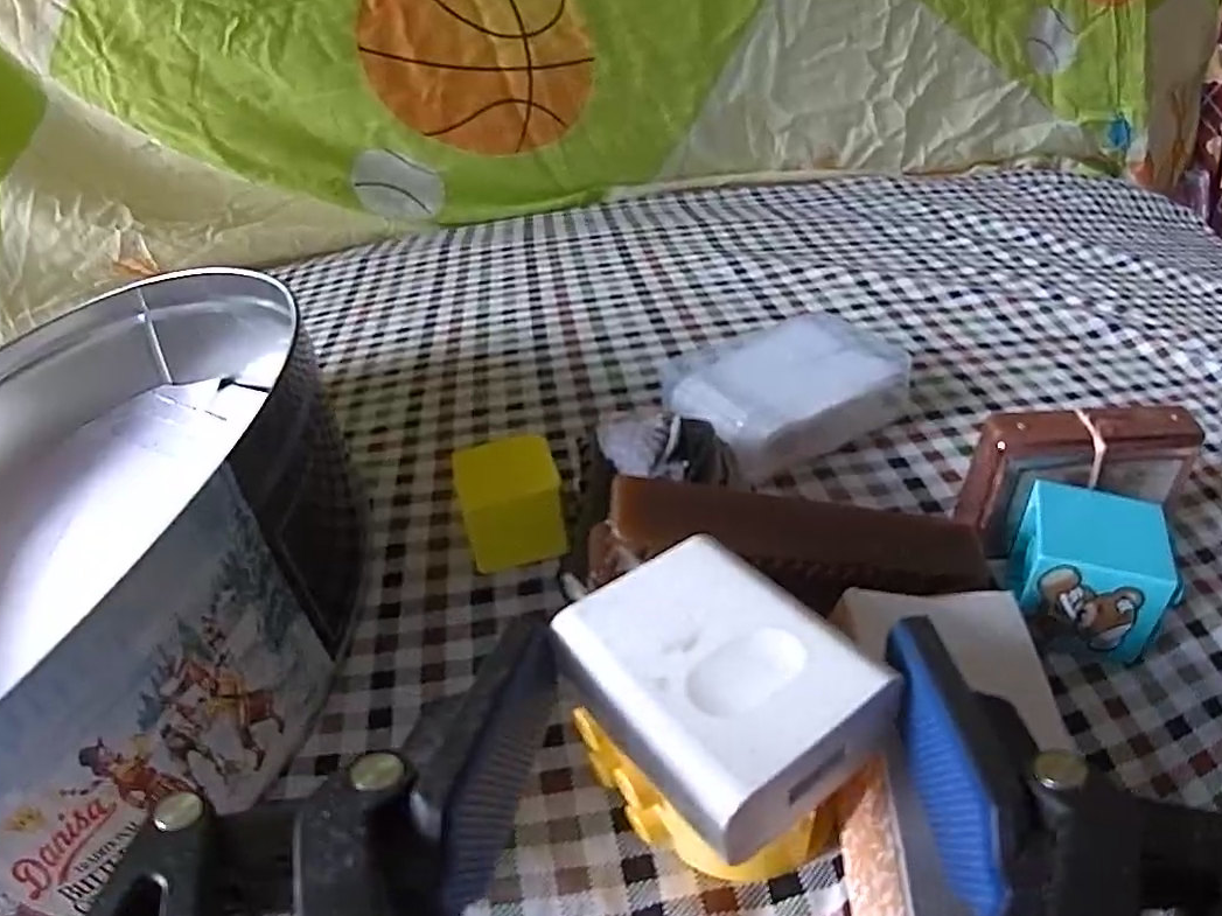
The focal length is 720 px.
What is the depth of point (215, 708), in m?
0.115
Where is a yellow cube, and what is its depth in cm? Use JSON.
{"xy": [508, 498], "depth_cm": 18.5}
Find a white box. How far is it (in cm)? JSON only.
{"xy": [741, 704], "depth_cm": 9.9}
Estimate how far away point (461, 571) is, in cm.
19.4
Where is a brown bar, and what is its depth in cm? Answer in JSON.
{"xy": [812, 551], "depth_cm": 15.1}
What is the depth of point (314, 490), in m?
0.163
